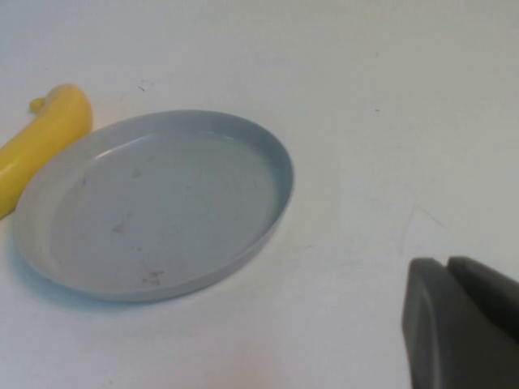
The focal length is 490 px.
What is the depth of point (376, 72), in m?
0.457
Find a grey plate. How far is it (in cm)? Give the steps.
Position in the image: (163, 203)
Endpoints: (19, 248), (292, 165)
Size in pixels = sqrt((292 - 19)^2 + (248 - 165)^2) = 285 px
Real size ≈ 18.6 cm
Distance from the camera = focal length * real size / size in pixels = 490 * 18.6 / 285 = 32.0 cm
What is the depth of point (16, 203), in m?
0.356
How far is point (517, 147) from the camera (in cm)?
35.9
